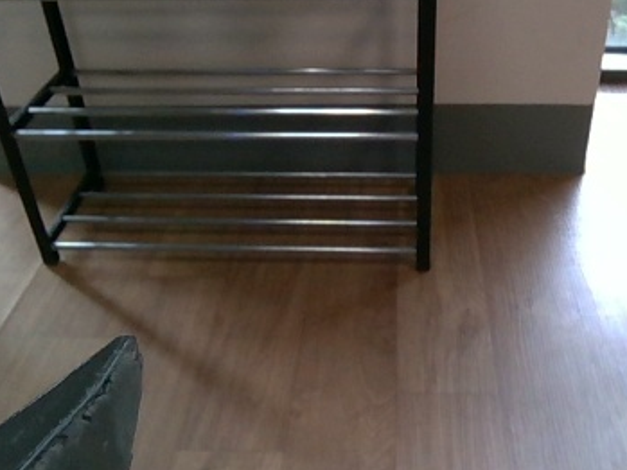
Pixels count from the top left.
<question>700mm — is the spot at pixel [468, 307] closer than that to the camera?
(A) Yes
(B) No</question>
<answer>B</answer>
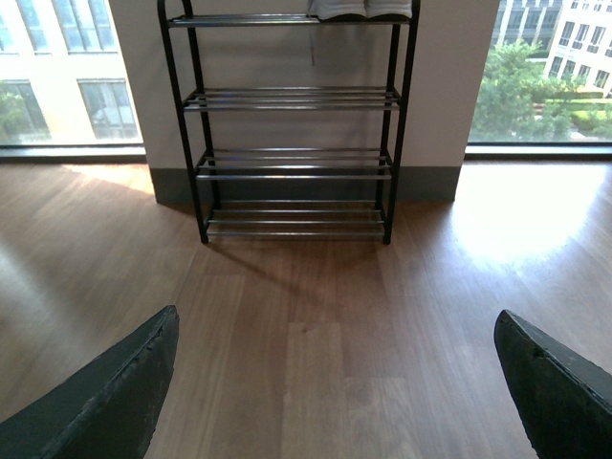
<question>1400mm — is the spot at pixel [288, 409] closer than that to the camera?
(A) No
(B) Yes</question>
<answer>B</answer>
